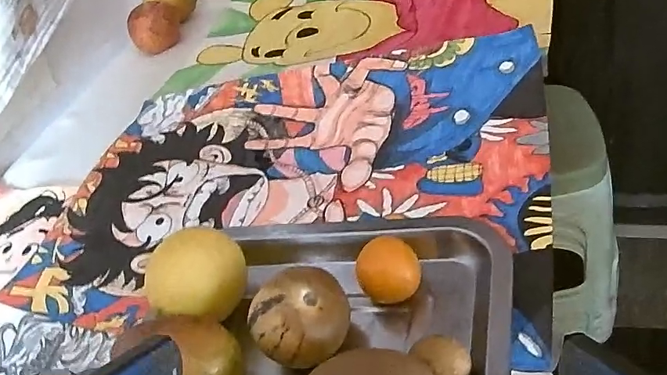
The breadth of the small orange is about 3cm.
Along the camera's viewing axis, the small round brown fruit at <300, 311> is 26cm out.
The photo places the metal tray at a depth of 30cm.
